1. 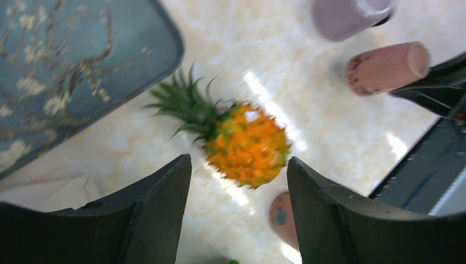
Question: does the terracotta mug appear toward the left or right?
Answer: right

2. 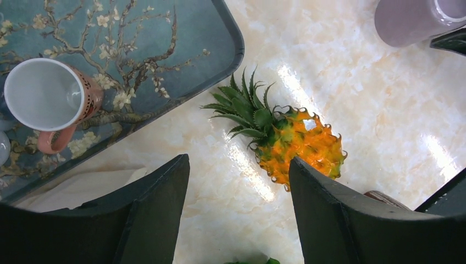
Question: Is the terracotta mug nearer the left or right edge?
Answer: left

